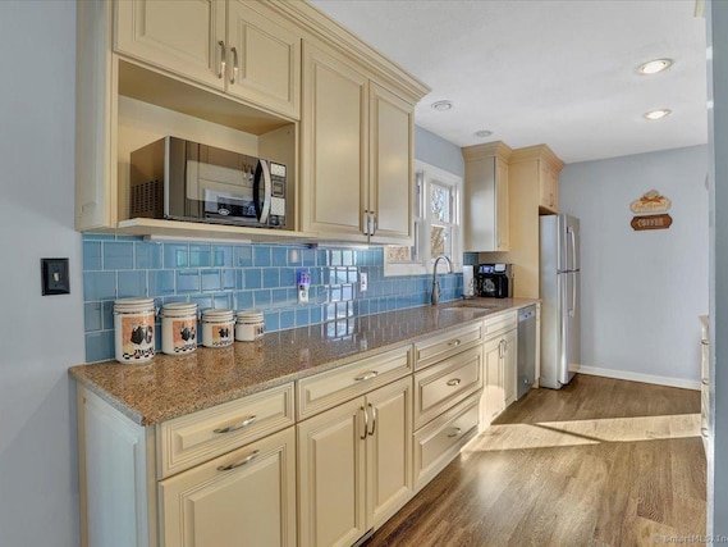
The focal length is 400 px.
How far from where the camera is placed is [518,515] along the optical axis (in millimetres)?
1960

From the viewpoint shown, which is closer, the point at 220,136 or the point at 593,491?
the point at 220,136

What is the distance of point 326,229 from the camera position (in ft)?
6.25

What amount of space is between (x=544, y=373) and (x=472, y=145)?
7.59 feet

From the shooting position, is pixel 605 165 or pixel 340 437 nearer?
pixel 340 437

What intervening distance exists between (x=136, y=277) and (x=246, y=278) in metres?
0.49

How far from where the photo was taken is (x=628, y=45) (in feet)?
6.64

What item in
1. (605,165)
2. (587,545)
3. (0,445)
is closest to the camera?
(0,445)

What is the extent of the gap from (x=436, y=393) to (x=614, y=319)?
3096 millimetres

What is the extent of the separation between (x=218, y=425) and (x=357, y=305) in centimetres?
155

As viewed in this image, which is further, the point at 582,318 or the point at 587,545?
the point at 582,318

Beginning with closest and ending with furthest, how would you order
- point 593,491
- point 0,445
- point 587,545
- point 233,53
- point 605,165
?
point 0,445 → point 233,53 → point 587,545 → point 593,491 → point 605,165

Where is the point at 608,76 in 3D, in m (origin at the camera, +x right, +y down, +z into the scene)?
(1.43, -1.16, 2.37)

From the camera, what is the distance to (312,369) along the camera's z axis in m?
1.39

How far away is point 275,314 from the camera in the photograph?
6.69ft

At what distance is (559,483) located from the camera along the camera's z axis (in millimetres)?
2235

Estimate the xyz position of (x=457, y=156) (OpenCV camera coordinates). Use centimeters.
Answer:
(89, -111, 383)

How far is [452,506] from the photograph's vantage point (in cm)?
203

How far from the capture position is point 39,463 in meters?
1.28

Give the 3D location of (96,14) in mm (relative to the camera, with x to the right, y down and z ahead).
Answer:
(-829, -801, 1229)

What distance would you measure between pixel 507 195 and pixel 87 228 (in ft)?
12.1

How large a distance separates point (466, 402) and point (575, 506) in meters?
0.76

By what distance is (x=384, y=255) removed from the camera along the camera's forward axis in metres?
2.86
